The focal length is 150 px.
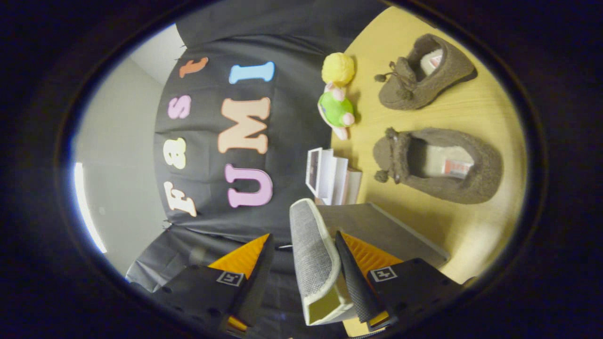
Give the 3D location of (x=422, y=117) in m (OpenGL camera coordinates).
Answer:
(0.204, 0.116, -0.191)

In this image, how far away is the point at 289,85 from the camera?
0.765 meters

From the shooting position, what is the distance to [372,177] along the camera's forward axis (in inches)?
15.19

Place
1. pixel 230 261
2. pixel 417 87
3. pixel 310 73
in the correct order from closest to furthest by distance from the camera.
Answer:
pixel 230 261 < pixel 417 87 < pixel 310 73

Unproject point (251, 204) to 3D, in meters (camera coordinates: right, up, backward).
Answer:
(-0.368, -0.228, -0.994)

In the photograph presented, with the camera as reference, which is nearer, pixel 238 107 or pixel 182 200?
pixel 238 107

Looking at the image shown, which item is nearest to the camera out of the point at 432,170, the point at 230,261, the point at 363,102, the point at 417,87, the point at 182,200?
the point at 230,261

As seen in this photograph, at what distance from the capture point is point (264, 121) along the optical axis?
83.3cm

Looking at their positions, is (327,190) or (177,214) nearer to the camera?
(327,190)

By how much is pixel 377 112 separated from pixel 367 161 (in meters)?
0.163

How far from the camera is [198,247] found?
782 millimetres

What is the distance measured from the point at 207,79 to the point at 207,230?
1.286m

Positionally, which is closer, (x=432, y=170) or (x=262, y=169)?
(x=432, y=170)

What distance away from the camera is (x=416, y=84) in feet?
0.416

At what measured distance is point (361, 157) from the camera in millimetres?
456

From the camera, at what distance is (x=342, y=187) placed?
461 millimetres

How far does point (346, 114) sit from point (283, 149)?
1.767ft

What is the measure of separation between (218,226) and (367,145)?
1182 millimetres

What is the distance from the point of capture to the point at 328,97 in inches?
17.06

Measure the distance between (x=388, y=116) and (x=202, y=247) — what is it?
128.6 cm

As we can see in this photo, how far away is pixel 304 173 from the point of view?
958mm

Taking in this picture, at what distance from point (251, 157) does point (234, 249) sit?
72.1 cm

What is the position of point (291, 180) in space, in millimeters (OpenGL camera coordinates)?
(-84, -36, -966)
